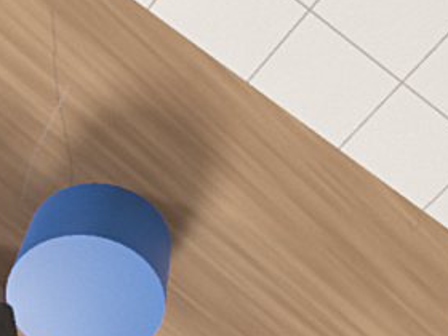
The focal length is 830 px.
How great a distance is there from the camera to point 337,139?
22.2 centimetres

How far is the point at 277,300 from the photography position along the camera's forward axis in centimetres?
24.9

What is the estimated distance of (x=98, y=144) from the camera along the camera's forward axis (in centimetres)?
22.4

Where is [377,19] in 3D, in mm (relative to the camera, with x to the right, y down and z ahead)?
(38, -37, 205)

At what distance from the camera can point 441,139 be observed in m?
0.22

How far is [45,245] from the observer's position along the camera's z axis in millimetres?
209

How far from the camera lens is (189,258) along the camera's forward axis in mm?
242

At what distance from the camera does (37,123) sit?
22.1cm

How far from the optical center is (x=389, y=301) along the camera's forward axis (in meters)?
0.25

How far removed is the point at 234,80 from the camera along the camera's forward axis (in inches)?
8.45
